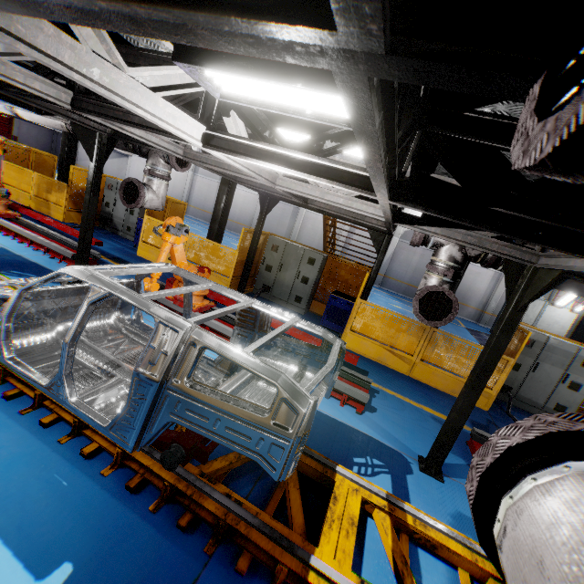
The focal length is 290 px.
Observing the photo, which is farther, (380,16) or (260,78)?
(260,78)

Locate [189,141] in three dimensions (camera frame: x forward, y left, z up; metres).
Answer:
(2.98, 1.05, 1.53)

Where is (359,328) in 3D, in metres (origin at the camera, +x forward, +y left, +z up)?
(8.31, -1.91, -1.03)

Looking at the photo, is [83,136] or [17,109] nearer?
[83,136]

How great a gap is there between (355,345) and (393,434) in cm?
335

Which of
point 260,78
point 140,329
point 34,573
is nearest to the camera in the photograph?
point 260,78

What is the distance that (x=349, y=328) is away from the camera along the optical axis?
27.5ft

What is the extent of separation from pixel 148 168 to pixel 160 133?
122 inches

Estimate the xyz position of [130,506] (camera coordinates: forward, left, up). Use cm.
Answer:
(277, 154, -204)

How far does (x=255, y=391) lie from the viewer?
3539mm

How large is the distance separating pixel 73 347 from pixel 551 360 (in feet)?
34.8

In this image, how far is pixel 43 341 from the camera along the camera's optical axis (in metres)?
3.94

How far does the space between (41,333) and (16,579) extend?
2.77 m

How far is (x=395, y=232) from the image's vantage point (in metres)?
22.6

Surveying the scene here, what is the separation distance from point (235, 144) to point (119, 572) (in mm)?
3858

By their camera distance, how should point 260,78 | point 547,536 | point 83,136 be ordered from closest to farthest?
1. point 547,536
2. point 260,78
3. point 83,136

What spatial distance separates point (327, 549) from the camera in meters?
2.75

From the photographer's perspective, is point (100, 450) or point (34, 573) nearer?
point (34, 573)

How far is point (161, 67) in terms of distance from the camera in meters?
2.35

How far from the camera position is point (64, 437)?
3.20m

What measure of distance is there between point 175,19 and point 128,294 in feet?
8.23

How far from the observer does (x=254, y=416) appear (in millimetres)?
2238

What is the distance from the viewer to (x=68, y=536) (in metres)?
2.42
